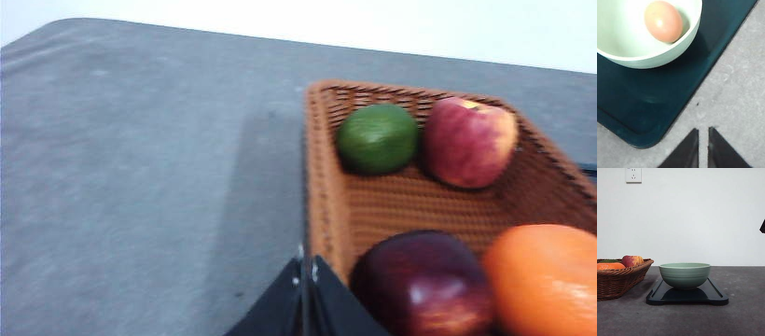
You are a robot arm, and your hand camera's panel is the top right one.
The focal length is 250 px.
**From this vantage point, how far off is the tan egg located at [664, 20]?
A. 28.1 cm
B. 14.0 cm**
A.

**What's the grasp width for the tan egg located at [664, 20]?
A. 4.5 cm
B. 9.2 cm
C. 6.4 cm**
A.

